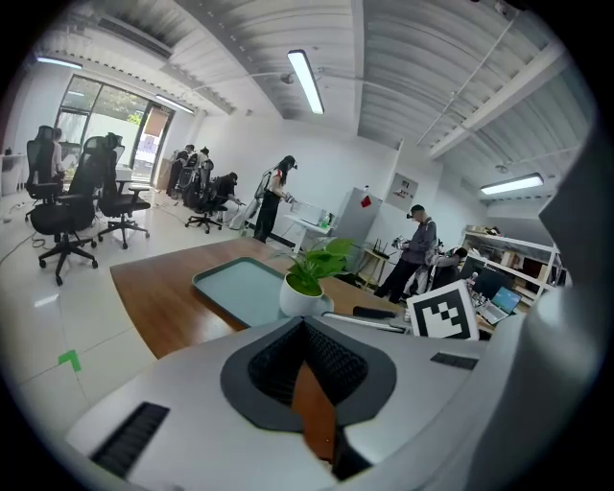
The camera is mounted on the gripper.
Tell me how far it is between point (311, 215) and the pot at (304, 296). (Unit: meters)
1.782 m.
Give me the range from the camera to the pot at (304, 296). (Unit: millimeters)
287 mm.
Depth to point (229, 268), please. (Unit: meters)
0.415 m.
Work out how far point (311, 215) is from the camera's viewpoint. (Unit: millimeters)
2001 mm.
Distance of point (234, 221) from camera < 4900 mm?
Yep.
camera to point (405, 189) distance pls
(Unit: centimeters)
230.4 cm.
